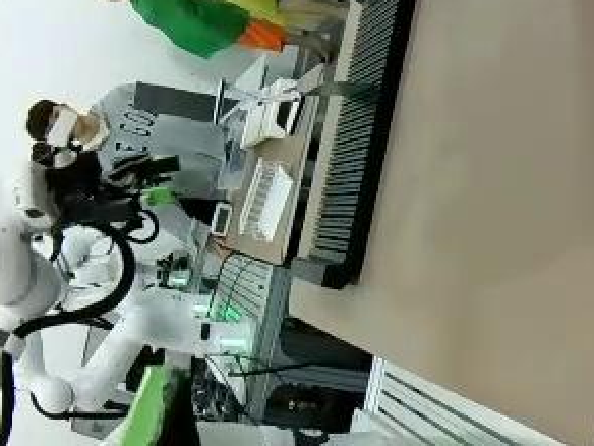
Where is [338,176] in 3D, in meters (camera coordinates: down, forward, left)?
(-0.068, 1.064, -0.060)

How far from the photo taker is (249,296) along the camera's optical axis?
2.397 meters

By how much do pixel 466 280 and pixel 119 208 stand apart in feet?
1.638

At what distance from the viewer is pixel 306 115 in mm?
2158

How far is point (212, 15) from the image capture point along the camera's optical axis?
16.623 ft

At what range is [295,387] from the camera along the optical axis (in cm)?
248.9

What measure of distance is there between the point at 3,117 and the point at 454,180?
16.831 ft

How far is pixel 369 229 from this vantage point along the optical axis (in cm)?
96.0

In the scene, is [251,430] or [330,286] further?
[251,430]

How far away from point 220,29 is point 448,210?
4.672 m

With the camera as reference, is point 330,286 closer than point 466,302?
No

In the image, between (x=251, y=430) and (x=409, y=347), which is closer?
(x=409, y=347)

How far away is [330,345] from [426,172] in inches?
57.02

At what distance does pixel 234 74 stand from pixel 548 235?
5.453 m

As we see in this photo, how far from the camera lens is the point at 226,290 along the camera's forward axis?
2796mm

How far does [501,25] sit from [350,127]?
1.265 ft

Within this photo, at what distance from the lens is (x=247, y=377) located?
2.166 meters

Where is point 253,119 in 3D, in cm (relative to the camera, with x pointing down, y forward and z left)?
(-39.1, 275.6, 16.9)

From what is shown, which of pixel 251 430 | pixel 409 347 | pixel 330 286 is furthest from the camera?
pixel 251 430

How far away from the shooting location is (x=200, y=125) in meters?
3.306

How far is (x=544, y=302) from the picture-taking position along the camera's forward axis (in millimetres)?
543

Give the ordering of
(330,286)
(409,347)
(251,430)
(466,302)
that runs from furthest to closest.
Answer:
1. (251,430)
2. (330,286)
3. (409,347)
4. (466,302)

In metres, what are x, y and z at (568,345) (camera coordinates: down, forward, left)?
(0.091, 0.500, -0.194)
